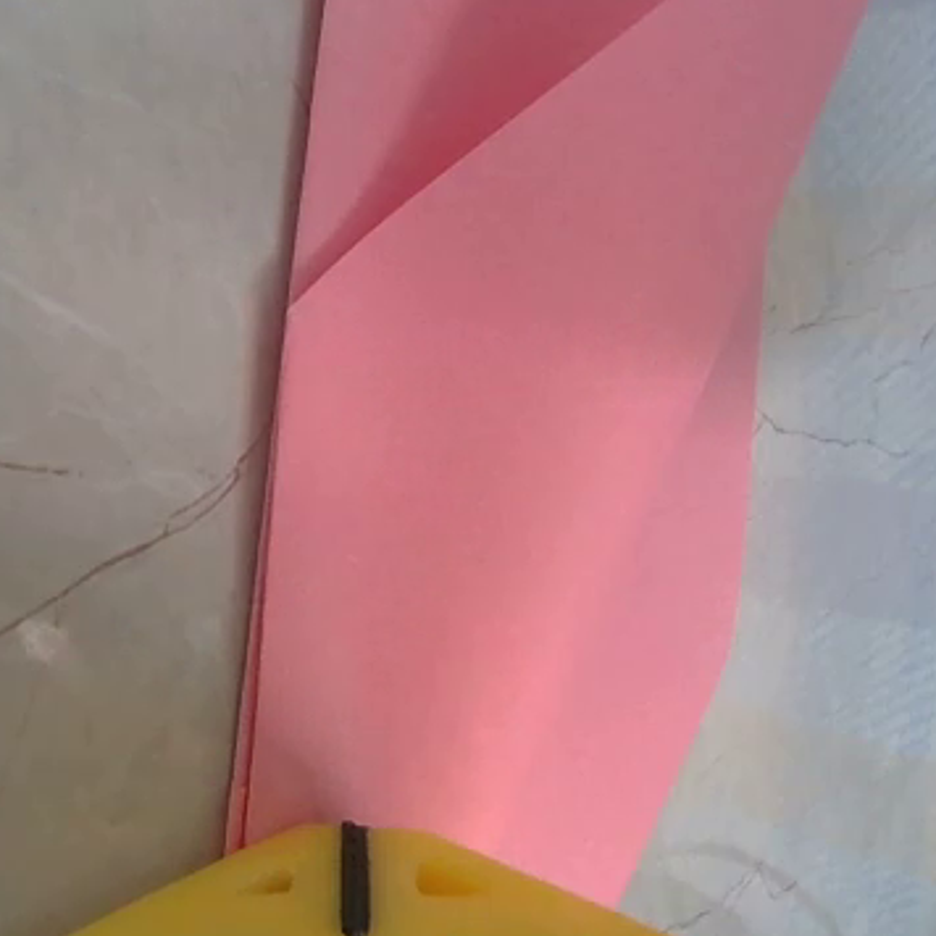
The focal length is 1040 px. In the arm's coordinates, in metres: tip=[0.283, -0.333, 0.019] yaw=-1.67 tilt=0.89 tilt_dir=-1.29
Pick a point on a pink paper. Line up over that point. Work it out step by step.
Pink paper: at (582, 56)
Spot straight below the gripper: (317, 868)
Offset right in the image: about 0.035 m
Offset up in the image: about 0.077 m
Image right, in the arm's axes = (cos(yaw), sin(yaw)) = (cos(-1.67), sin(-1.67)) = (-0.099, -0.995)
Image up, in the arm's axes = (-sin(yaw), cos(yaw)) = (0.995, -0.099)
Move = offset right * image right + offset up * image up = 0.035 * (-0.099, -0.995) + 0.077 * (0.995, -0.099) = (0.073, -0.042) m
Target = tip + move = (0.283, -0.333) + (0.073, -0.042) = (0.356, -0.375) m
Distance to move = sqrt(0.073^2 + (-0.042)^2) = 0.084 m
Lined up to begin with (within 0.02 m)? 0.084 >= 0.02, so no
